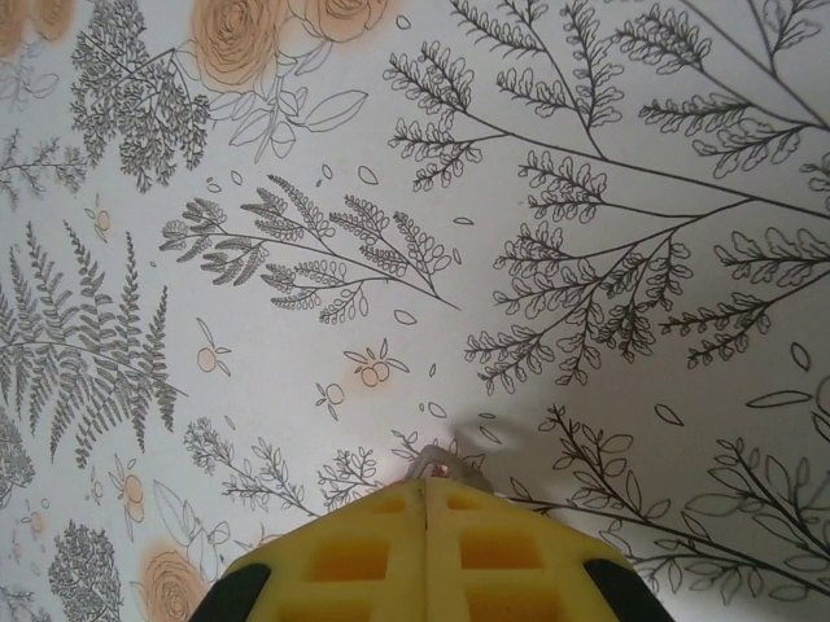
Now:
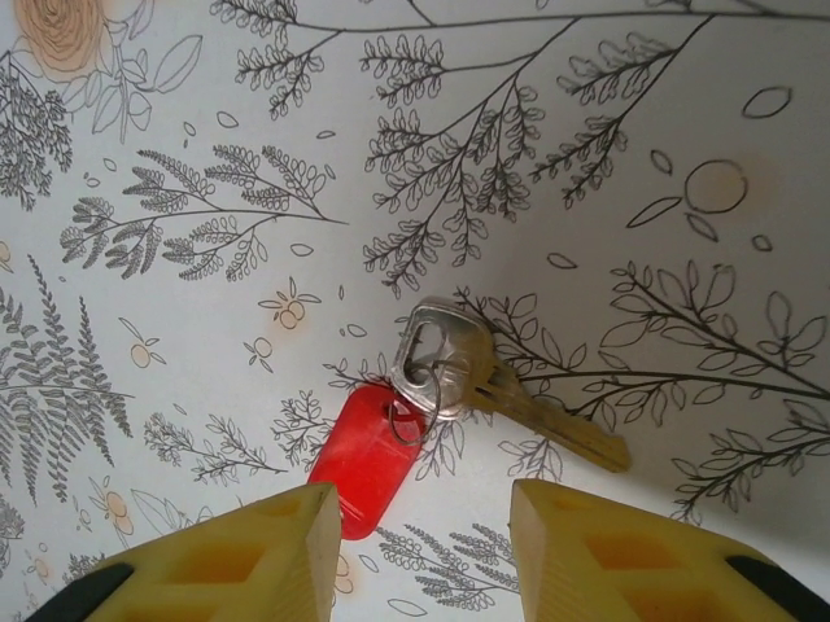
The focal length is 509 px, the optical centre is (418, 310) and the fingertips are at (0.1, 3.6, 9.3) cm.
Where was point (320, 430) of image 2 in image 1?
[368, 491]
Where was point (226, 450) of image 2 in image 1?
[264, 476]
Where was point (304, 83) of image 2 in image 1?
[456, 168]
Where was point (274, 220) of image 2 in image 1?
[385, 282]
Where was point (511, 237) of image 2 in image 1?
[623, 376]
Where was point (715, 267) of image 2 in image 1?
[828, 473]
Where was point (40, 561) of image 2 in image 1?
[37, 516]
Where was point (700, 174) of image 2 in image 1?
out of view
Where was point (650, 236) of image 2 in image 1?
[768, 421]
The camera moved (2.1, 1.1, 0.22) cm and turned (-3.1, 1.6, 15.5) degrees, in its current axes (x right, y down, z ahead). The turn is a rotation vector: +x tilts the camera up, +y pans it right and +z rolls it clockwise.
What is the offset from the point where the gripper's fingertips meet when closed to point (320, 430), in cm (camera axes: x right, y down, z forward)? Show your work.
Match in image 1: (368, 491)
Lens distortion: small
With the camera's turn undone = (368, 491) rotated by (3.1, -1.6, -15.5) degrees = (401, 470)
Parallax in x = 401 - 320 = 81 px
Pixels from centre = 401 - 418 = -17 px
Depth = (focal length * move right - pixels from centre * move ahead) / parallax = (509 * 2.1 - (-17) * 0.22) / 81 = (1068.9 - (-3.74)) / 81 = 1072.64 / 81 = 13.2 cm
Right of the camera = (x - centre x) * depth / focal length = (320 - 418) * 13.2 / 509 = -2.5 cm
Down from the camera = (y - centre y) * depth / focal length = (430 - 310) * 13.2 / 509 = 3.1 cm
From the fingertips = (right, down, depth) - fingertips = (-2.5, 3.1, 13.2) - (0.1, 3.6, 9.3) = (-2.6, -0.5, 3.9) cm
If I closed now, would that point be between the fingertips? no
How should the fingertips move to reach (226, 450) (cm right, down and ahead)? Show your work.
Match in image 1: (264, 476)
Lens distortion: small
With the camera's turn undone = (264, 476) rotated by (3.1, -1.6, -15.5) degrees = (297, 484)
Parallax in x = 297 - 226 = 71 px
Pixels from centre = 297 - 418 = -121 px
Depth = (focal length * move right - pixels from centre * move ahead) / parallax = (509 * 2.1 - (-121) * 0.22) / 71 = (1068.9 - (-26.62)) / 71 = 1095.52 / 71 = 15.4 cm
Right of the camera = (x - centre x) * depth / focal length = (226 - 418) * 15.4 / 509 = -5.8 cm
Down from the camera = (y - centre y) * depth / focal length = (450 - 310) * 15.4 / 509 = 4.2 cm
From the fingertips = (right, down, depth) - fingertips = (-5.8, 4.2, 15.4) - (0.1, 3.6, 9.3) = (-5.9, 0.6, 6.1) cm
If I closed now, would that point be between the fingertips? no
